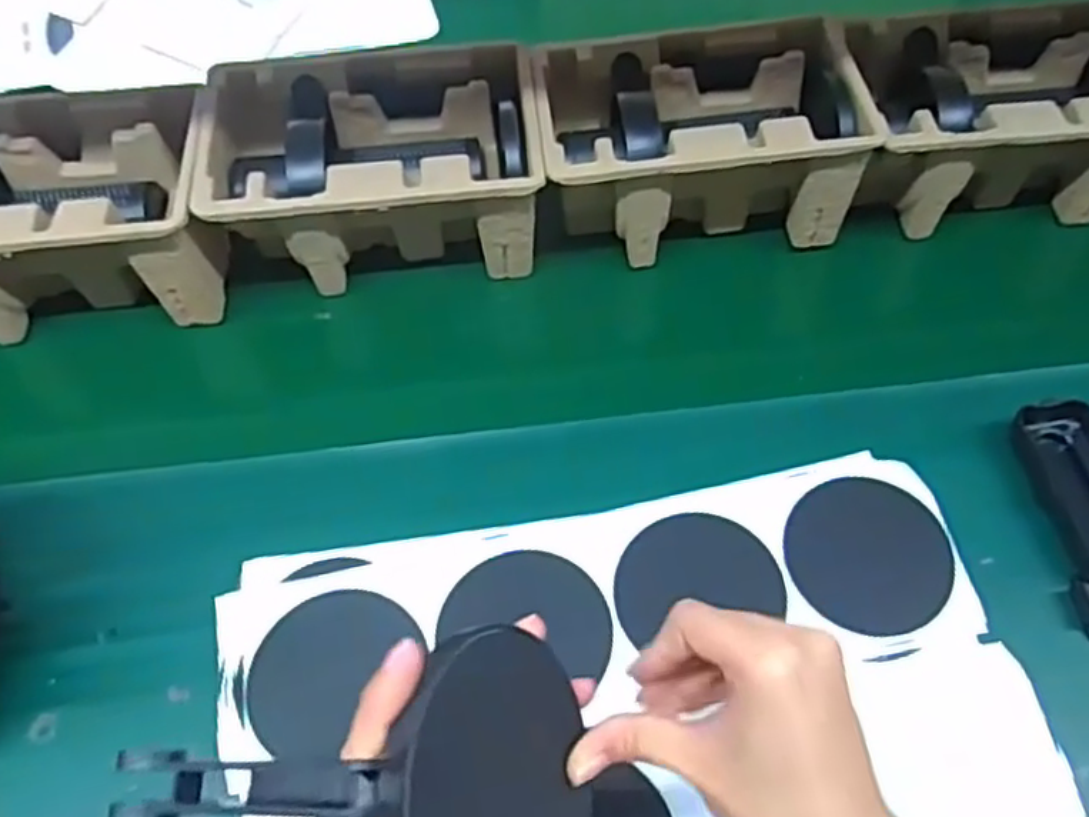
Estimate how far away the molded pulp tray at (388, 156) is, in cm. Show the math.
Opposite edges: (192, 176), (544, 173)
True span: about 25.3 cm
Span in pixels = sqrt((544 - 192)^2 + (176 - 173)^2) = 352 px
Focal length: about 890 px
Distance = focal length * true span / span in pixels = 890 * 25.3 / 352 = 64.0 cm
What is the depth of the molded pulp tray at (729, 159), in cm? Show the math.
Opposite edges: (544, 141), (881, 141)
True span: about 24.6 cm
Span in pixels = 881 - 544 = 337 px
Distance = focal length * true span / span in pixels = 890 * 24.6 / 337 = 65.0 cm
